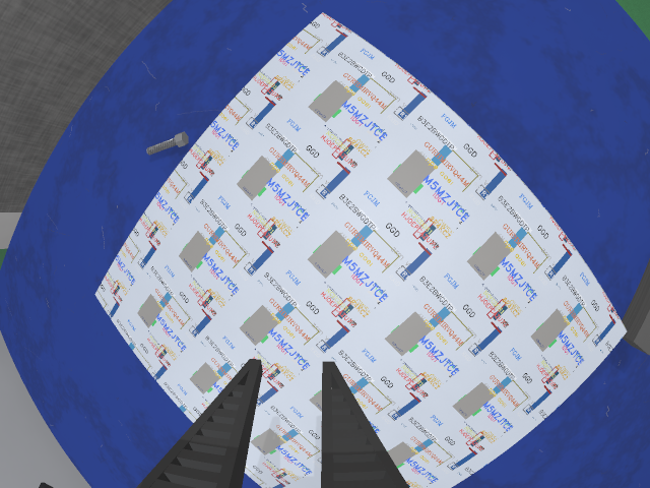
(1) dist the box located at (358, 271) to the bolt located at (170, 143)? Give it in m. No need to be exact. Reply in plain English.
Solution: approx 0.16 metres
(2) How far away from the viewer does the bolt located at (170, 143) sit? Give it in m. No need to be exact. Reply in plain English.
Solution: Looks like 0.21 metres.
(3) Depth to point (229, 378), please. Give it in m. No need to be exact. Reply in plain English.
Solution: About 0.17 metres from the camera.
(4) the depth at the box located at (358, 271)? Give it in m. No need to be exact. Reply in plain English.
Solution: The box located at (358, 271) sits about 0.15 metres away.
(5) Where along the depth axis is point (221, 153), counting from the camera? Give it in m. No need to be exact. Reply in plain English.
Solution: Maybe 0.16 metres.
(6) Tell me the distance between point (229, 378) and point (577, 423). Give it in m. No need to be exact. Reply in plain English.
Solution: roughly 0.25 metres
